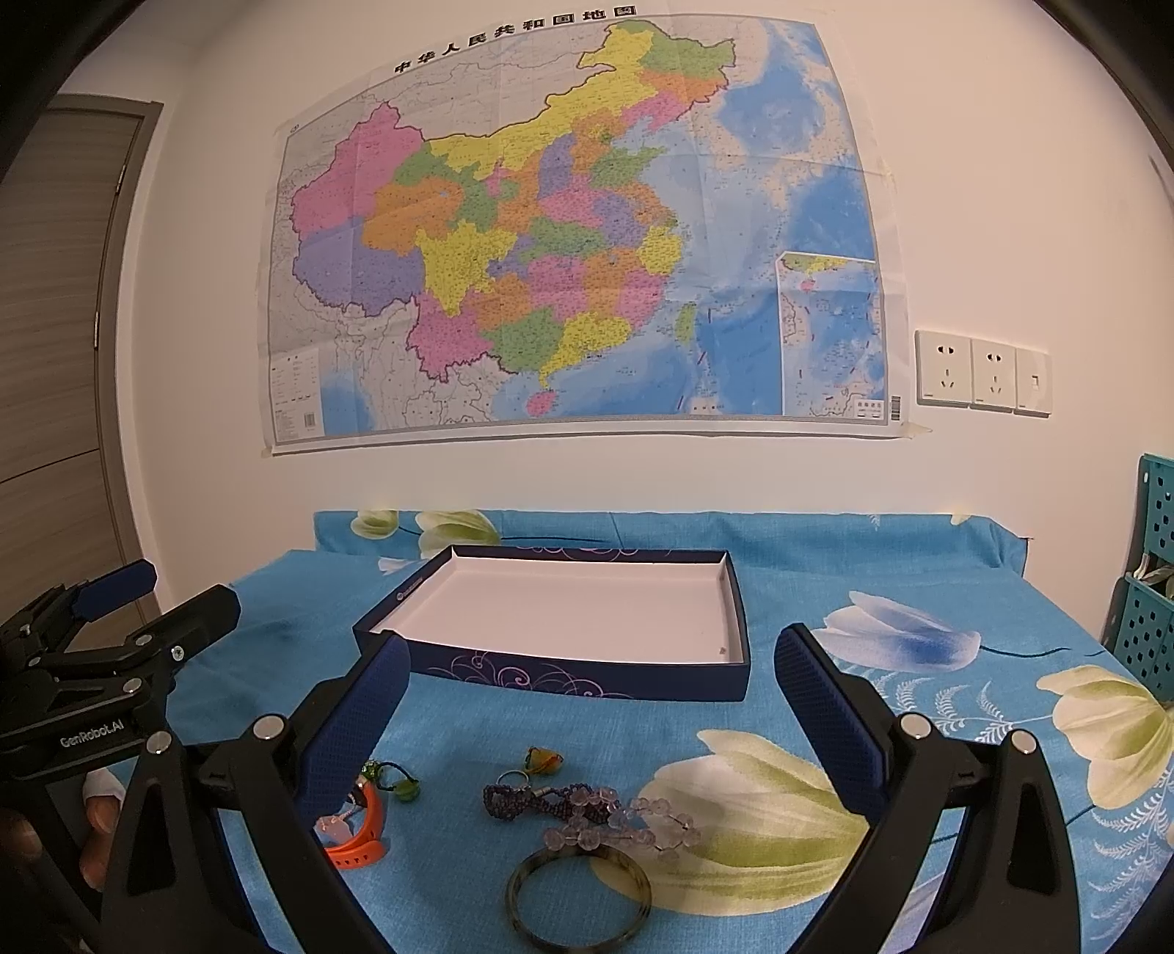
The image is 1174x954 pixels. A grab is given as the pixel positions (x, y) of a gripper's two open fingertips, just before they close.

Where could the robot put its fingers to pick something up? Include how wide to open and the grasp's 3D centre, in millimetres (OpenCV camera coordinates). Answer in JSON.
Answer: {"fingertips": [[512, 759], [576, 767]], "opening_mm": 37, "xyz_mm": [-26, 143, 222]}

